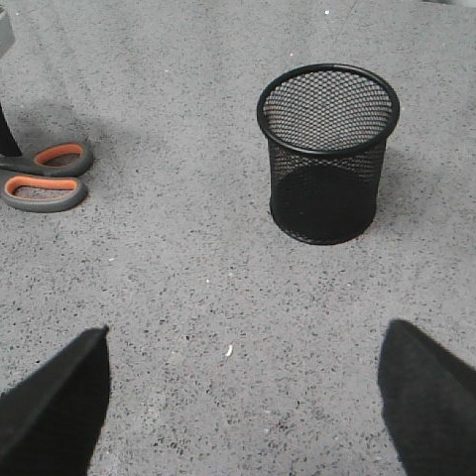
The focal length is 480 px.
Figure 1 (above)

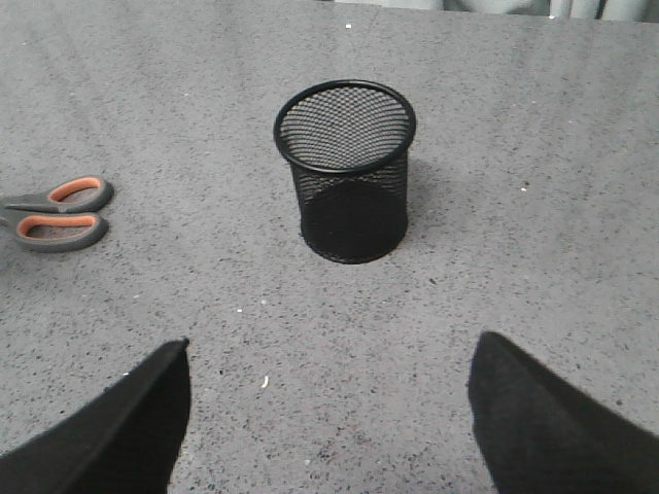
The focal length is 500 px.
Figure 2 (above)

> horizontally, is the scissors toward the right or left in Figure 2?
left
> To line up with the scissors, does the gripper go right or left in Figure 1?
left
